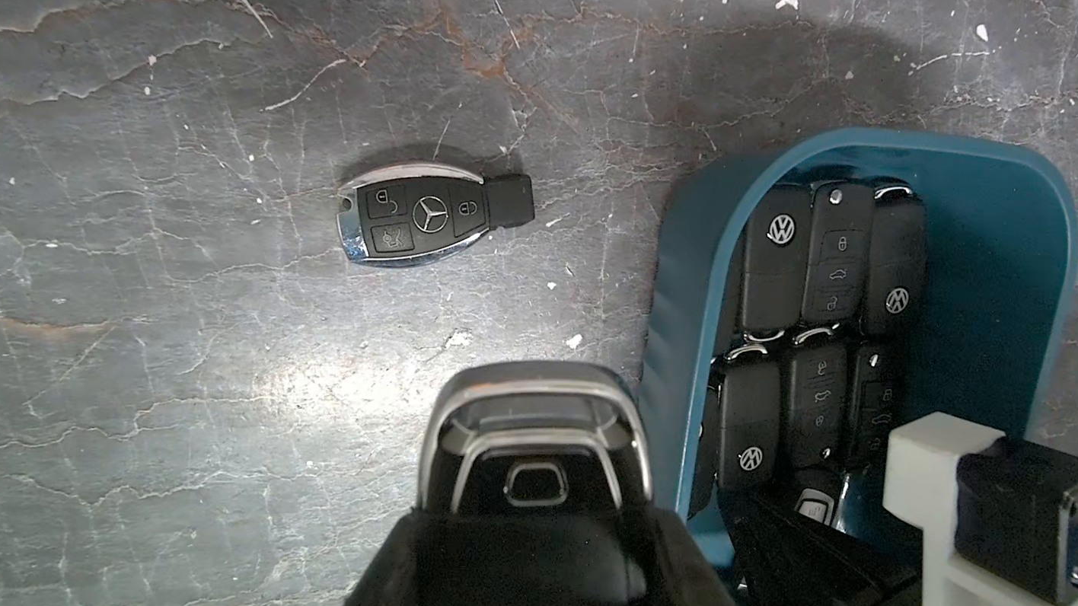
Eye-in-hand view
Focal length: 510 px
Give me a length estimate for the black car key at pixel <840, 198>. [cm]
approx. 6.2 cm
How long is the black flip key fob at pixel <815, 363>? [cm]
approx. 6.6 cm
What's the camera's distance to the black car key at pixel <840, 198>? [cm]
approx. 22.7 cm
